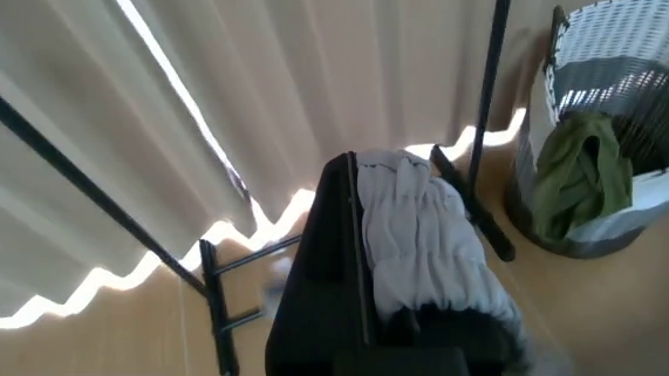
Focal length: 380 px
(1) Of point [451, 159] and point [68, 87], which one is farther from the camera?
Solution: Point [451, 159]
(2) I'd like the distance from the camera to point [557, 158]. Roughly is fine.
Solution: Roughly 59 centimeters
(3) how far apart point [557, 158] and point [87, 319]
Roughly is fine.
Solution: Roughly 123 centimeters
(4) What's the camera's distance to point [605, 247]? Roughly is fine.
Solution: Roughly 85 centimeters
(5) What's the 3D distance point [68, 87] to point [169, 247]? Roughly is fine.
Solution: Roughly 52 centimeters
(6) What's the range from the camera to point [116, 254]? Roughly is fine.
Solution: Roughly 108 centimeters
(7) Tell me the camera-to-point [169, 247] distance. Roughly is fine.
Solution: Roughly 109 centimeters
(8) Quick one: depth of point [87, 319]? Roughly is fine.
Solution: Roughly 109 centimeters
